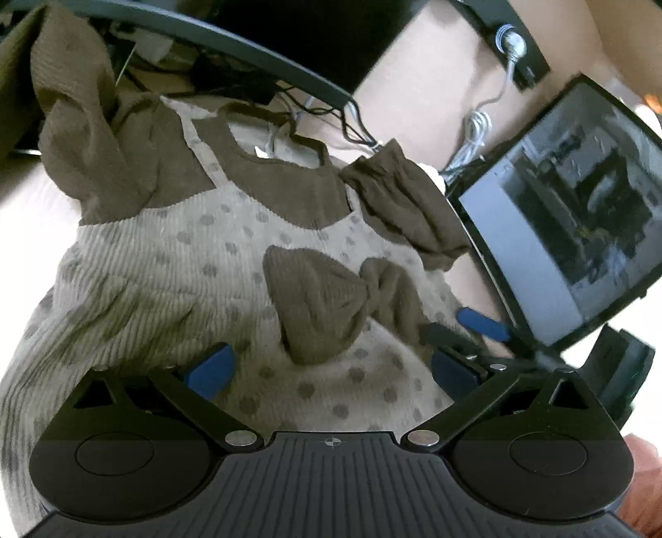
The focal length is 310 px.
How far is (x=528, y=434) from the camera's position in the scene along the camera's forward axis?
5.2cm

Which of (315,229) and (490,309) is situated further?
(490,309)

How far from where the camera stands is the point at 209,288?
0.16 m

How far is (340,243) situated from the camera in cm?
26.4

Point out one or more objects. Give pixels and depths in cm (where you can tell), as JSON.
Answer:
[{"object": "brown bow", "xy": [331, 298]}, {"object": "monitor", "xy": [579, 224], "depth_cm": 35.3}, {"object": "small beige dotted dress", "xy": [174, 273], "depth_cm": 14.6}]

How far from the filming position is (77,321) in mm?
94

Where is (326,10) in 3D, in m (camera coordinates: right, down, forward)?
(-0.007, -0.191, 0.165)

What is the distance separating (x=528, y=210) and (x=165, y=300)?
51.4 cm

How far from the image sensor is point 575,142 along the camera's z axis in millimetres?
362

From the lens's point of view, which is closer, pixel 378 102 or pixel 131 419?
pixel 131 419

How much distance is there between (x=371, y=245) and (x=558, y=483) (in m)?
0.26

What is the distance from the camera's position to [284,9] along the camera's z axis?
15.7cm

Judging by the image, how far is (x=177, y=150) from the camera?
206mm

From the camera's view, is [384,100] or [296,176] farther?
[384,100]

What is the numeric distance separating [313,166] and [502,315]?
14.39 inches

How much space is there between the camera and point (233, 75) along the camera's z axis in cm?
30.2

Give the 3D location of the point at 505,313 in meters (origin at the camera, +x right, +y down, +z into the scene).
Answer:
(0.274, 0.069, 0.440)

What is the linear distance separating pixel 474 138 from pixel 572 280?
32.3 centimetres
